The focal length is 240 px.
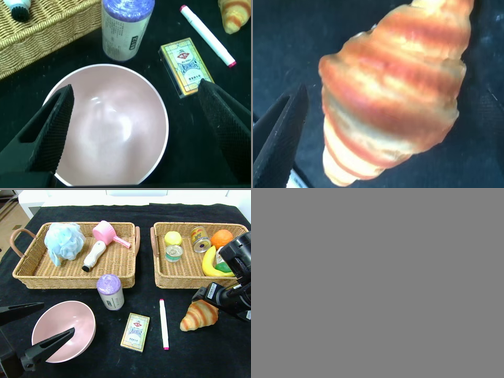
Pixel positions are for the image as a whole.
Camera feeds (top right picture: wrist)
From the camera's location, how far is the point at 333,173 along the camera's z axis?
165 millimetres

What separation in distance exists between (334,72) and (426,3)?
0.056 metres

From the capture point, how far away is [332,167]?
160mm

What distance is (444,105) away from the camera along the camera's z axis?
123 mm

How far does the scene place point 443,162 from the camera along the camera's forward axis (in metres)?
0.177

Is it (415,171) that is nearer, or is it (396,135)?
(396,135)

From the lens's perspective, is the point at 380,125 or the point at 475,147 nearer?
the point at 380,125

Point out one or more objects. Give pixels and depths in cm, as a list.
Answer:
- croissant [392, 115]: 11.6 cm

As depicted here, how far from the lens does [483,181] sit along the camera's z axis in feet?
0.596

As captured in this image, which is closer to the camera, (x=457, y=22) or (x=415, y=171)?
(x=457, y=22)

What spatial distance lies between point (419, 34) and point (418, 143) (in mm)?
56

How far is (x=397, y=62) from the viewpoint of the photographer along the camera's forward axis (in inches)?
4.46

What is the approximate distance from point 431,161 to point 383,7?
0.115 meters

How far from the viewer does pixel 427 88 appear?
4.55 inches

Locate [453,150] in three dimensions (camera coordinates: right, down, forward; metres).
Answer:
(0.055, 0.041, 0.172)

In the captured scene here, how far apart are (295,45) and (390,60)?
0.234ft

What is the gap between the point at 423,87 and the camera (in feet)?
0.377

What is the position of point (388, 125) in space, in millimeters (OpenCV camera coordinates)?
(5, 16, 117)
